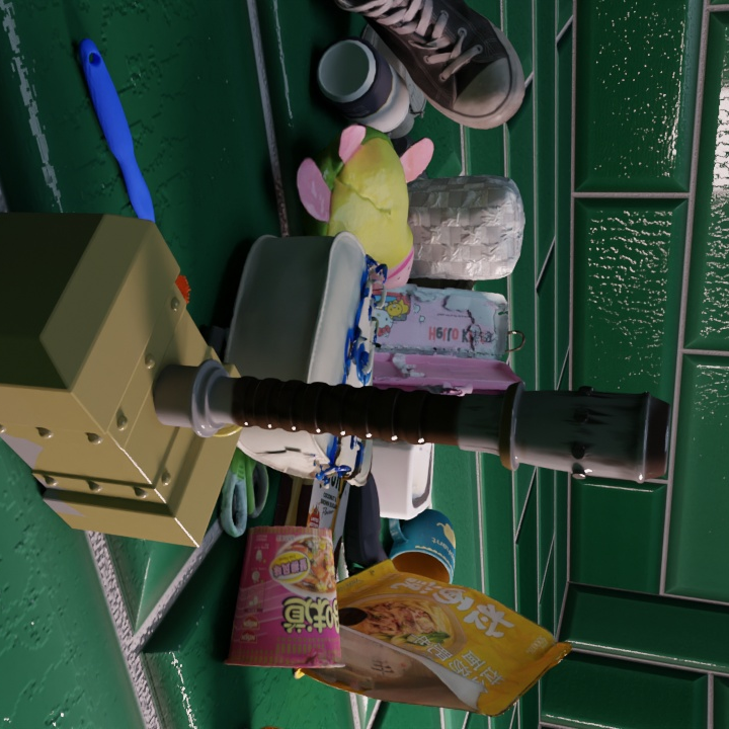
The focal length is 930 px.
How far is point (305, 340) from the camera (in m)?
0.70
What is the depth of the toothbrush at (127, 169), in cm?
56.9
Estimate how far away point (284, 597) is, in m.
0.71
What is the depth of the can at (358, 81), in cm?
87.9
